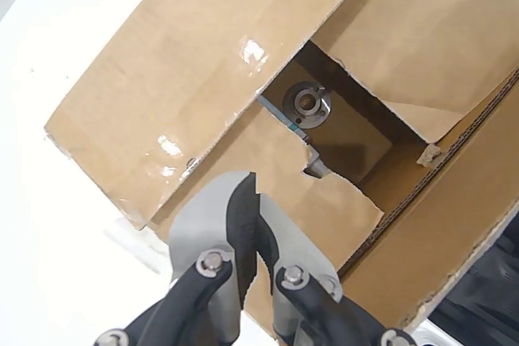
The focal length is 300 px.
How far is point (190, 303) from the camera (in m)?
0.08
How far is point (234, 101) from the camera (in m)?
0.19
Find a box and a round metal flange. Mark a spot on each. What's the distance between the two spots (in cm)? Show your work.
Box: at (456, 86), depth ≈ 21.1 cm
Round metal flange: at (305, 102), depth ≈ 35.0 cm
Offset across the image ≈ 9.4 cm
Depth offset = 35.0 − 21.1 = 13.9 cm
Total distance = √(offset across the image² + depth offset²) = √(9.4² + 13.9²) = 16.8 cm
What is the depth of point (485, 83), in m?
0.21
